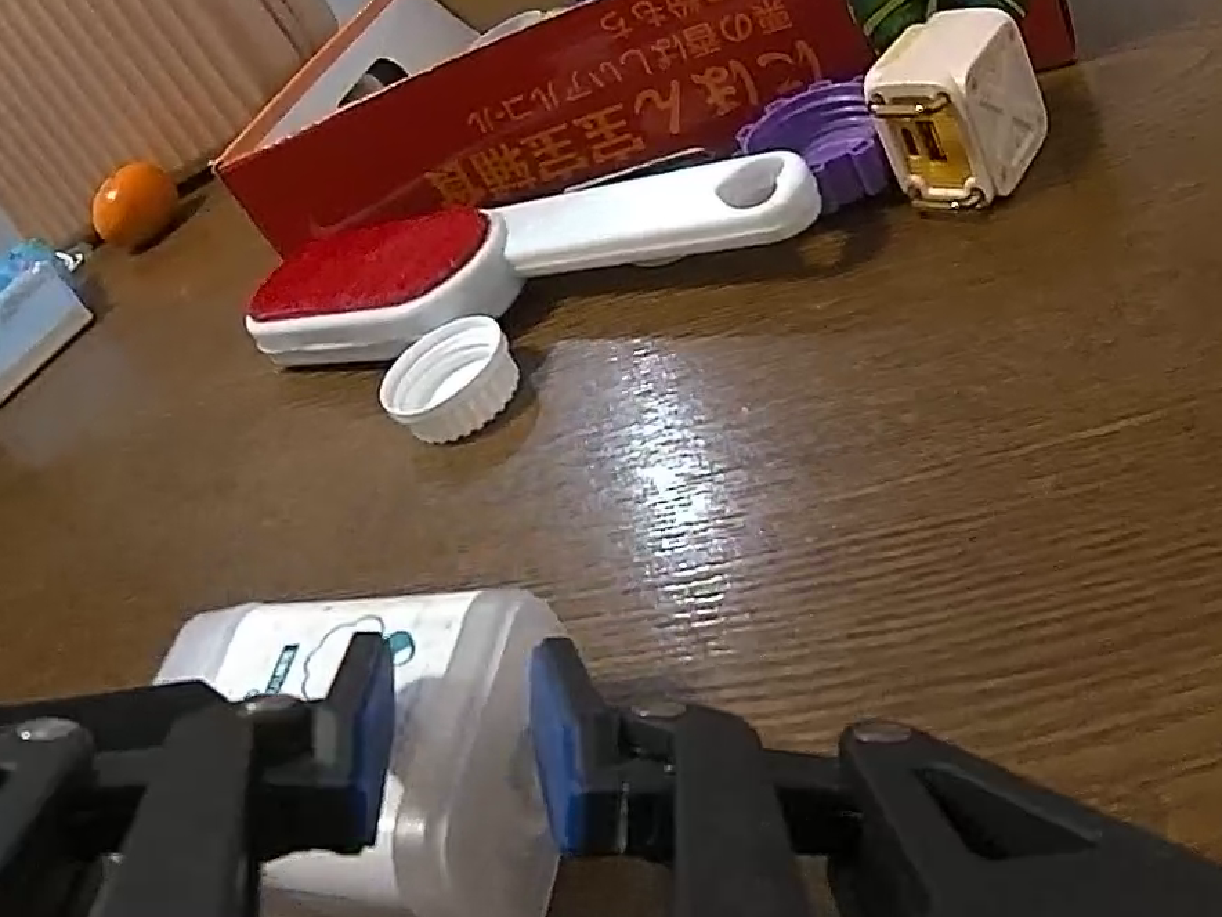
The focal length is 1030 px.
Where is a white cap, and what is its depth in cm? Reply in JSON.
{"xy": [452, 378], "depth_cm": 30.5}
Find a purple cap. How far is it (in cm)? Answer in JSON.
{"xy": [820, 122], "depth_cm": 28.9}
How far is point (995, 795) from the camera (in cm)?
8.0
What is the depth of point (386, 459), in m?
0.32
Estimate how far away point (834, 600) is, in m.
0.19
